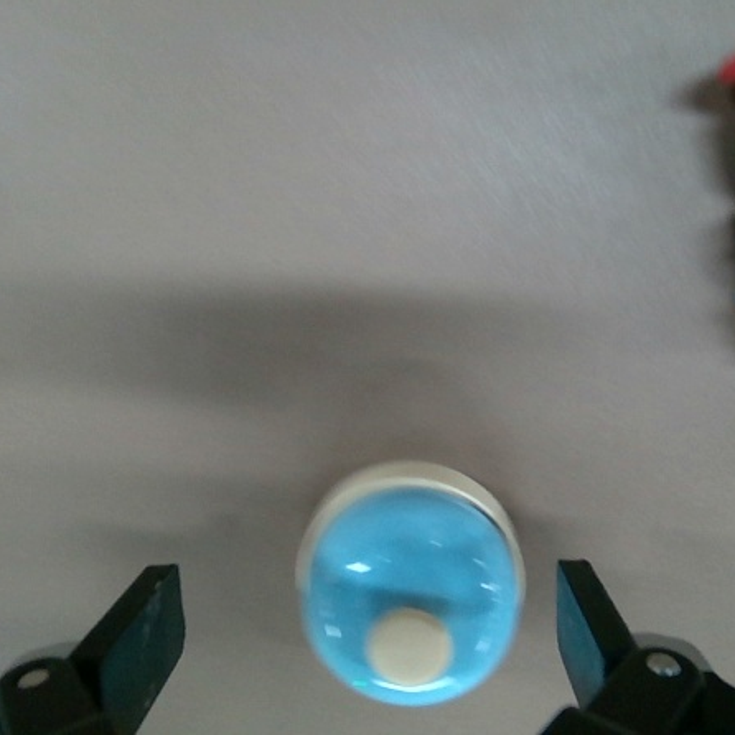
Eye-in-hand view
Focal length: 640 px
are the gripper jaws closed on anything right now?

no, they're open

pointing at the light-blue domed bell at (407, 603): required horizontal and vertical move
In mm, please. Roughly is fine. Write numbers in words.

right by ten millimetres and down by four millimetres

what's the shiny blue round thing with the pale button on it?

looks like a domed call bell

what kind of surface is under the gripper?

plain grey surface

